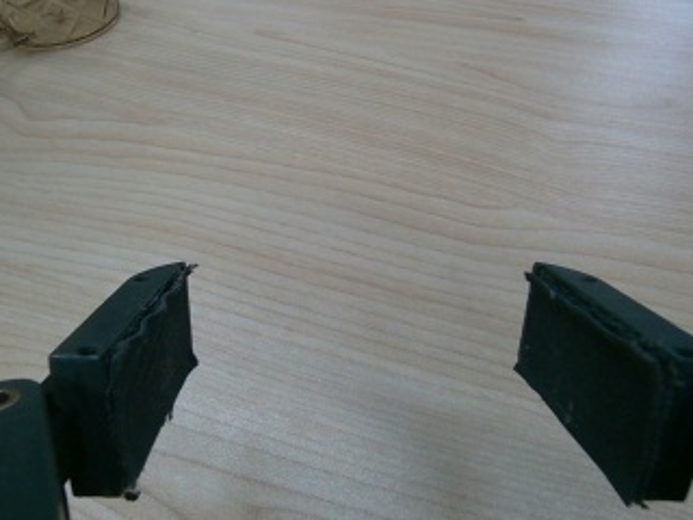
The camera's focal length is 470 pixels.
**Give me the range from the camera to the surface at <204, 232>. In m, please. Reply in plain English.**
The camera depth at the surface at <204, 232> is 0.18m.

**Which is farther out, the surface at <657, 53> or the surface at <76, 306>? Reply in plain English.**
Of the pair the surface at <657, 53> and the surface at <76, 306>, the one farther out is the surface at <657, 53>.

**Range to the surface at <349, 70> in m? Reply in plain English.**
In camera coordinates, the surface at <349, 70> has a depth of 0.24m.

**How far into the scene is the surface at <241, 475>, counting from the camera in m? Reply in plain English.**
The surface at <241, 475> appears at a camera distance of 0.13m.

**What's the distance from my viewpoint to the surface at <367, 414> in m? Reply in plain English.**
The camera sees the surface at <367, 414> at a depth of 0.14m.

